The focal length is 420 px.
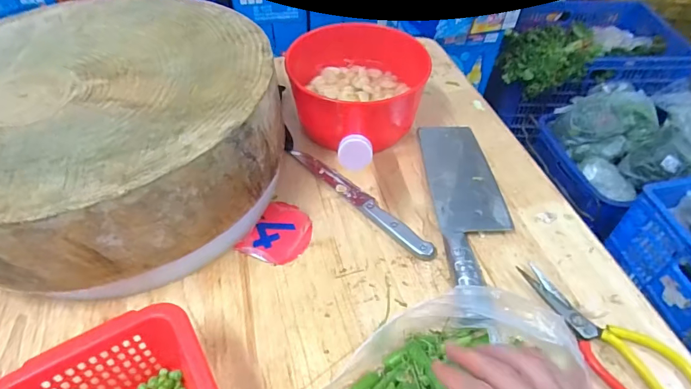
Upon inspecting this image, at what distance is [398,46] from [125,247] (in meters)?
0.45

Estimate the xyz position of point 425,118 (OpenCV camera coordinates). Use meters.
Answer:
(0.124, -0.118, 0.655)

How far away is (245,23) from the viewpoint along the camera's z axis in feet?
1.78

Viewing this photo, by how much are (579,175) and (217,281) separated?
46.68 inches

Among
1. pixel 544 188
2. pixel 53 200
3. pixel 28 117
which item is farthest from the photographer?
pixel 544 188

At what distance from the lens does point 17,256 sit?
1.205 feet

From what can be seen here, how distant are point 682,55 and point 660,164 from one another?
569 mm

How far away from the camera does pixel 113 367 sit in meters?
0.37

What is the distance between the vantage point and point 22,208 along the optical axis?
0.34 m

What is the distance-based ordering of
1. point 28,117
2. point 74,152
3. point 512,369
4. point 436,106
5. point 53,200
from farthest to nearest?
1. point 436,106
2. point 28,117
3. point 74,152
4. point 53,200
5. point 512,369

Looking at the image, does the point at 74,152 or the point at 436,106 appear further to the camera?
the point at 436,106

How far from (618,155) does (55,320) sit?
4.836 ft

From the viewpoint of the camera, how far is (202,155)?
0.38m

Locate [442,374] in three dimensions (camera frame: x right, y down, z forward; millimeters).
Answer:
(74, 136, 321)

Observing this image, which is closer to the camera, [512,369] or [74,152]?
[512,369]

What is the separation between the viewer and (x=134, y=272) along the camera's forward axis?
420 millimetres

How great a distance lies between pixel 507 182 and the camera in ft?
1.86

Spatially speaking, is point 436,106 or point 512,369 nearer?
point 512,369

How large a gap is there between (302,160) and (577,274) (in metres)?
0.37

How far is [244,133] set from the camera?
0.42 meters

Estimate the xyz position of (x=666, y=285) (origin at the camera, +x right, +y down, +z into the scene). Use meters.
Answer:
(0.768, 0.218, 1.008)

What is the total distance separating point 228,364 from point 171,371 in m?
0.05

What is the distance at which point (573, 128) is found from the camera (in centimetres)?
128.5
